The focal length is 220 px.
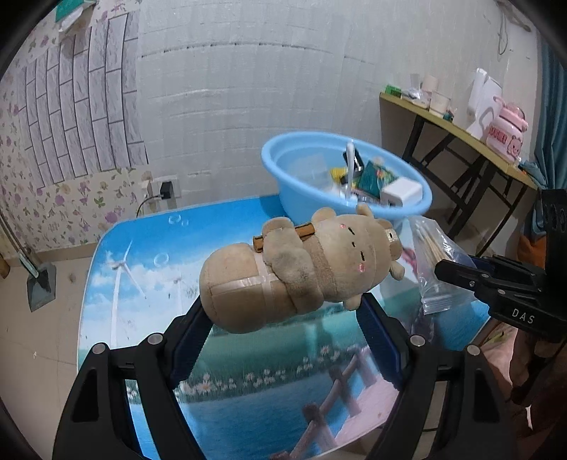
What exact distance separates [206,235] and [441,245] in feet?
0.927

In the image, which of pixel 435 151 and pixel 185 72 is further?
pixel 435 151

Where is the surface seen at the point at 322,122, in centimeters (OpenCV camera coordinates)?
(14.3, -42.9, 73.2)

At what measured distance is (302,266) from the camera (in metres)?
0.090

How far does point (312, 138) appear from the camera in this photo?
1.204 feet

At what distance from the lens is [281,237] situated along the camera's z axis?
3.78 inches

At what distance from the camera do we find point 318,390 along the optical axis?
155mm

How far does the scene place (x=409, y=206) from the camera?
8.33 inches

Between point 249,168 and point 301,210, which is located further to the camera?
point 249,168

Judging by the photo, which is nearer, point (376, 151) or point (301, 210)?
point (301, 210)

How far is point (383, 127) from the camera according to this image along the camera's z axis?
79.6 centimetres

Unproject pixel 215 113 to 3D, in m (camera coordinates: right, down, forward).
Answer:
(-0.228, -0.407, 0.611)

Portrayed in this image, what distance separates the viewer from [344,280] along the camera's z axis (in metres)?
0.094

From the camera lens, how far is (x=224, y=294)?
86 mm

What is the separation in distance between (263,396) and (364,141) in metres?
0.946

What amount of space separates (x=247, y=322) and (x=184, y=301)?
15.4cm

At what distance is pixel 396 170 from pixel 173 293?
1.279ft

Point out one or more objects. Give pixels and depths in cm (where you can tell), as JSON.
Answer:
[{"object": "dustpan", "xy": [40, 286]}, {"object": "side table", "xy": [460, 131]}, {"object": "basin", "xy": [283, 159], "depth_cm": 33.1}, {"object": "bag", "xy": [432, 254], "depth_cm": 16.4}, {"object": "tan plush toy", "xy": [301, 269], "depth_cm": 9.0}, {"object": "picture-printed table", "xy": [149, 247], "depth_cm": 25.6}]
